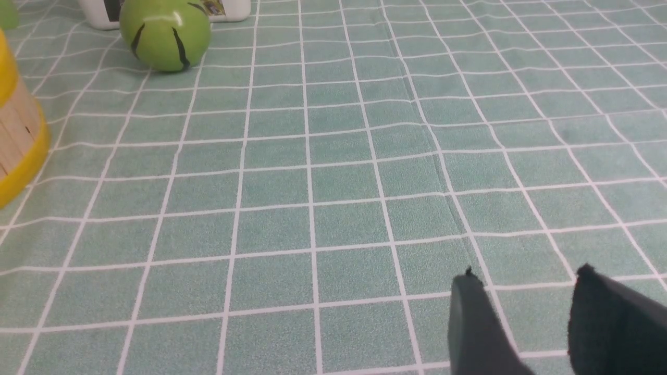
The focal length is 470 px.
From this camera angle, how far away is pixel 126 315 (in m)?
0.254

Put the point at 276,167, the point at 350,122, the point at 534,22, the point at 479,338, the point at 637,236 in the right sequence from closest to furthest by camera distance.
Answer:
1. the point at 479,338
2. the point at 637,236
3. the point at 276,167
4. the point at 350,122
5. the point at 534,22

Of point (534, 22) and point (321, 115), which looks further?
point (534, 22)

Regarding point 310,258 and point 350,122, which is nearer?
point 310,258

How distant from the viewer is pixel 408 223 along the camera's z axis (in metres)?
0.302

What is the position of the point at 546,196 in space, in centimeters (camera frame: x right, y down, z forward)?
(13.6, 0.0, 31.8)

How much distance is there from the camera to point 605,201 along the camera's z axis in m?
0.313

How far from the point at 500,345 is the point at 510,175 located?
10.65 inches

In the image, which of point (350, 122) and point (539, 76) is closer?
point (350, 122)

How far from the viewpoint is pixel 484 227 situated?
0.298 m

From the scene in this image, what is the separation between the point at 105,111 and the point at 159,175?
0.355 feet

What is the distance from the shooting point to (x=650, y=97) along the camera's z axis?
0.402 m

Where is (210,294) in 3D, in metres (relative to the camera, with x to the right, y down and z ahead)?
(-0.074, 0.055, 0.264)

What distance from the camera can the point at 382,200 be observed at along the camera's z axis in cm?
31.8

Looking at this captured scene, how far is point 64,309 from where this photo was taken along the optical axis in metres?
0.258

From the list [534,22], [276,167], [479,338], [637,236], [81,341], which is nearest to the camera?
[479,338]

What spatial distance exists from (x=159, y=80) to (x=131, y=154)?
110mm

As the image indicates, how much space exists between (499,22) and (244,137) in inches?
12.56

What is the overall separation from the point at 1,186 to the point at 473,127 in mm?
340

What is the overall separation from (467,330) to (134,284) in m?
0.233

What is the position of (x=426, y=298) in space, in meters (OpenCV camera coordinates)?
(0.046, 0.056, 0.260)

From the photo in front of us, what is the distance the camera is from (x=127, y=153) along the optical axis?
1.176 feet

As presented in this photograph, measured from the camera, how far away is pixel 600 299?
95mm
